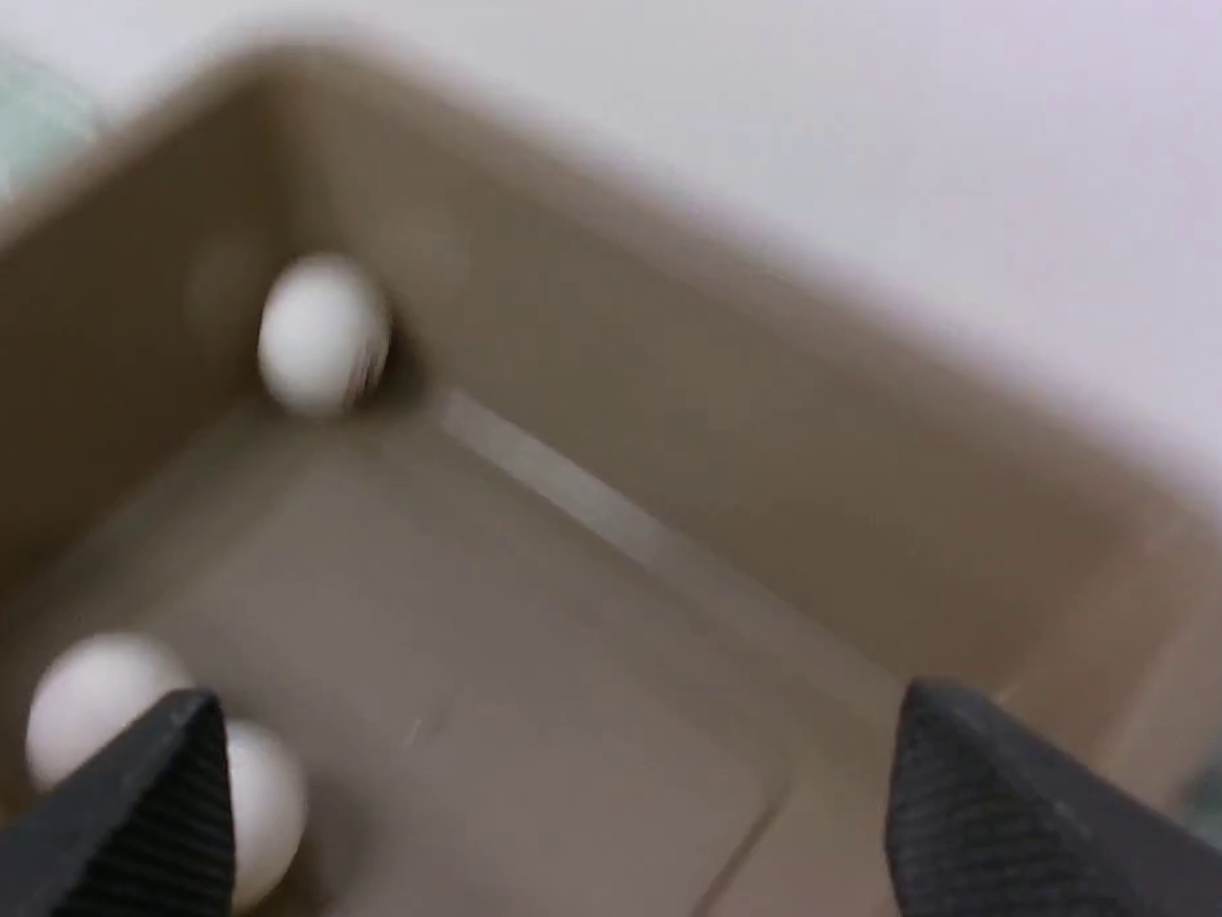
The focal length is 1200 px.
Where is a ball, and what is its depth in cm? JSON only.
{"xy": [328, 312], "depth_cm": 34.0}
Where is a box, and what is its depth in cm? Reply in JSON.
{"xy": [575, 590], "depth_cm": 31.2}
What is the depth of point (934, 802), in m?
0.107
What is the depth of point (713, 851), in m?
0.272
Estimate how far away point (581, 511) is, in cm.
32.6
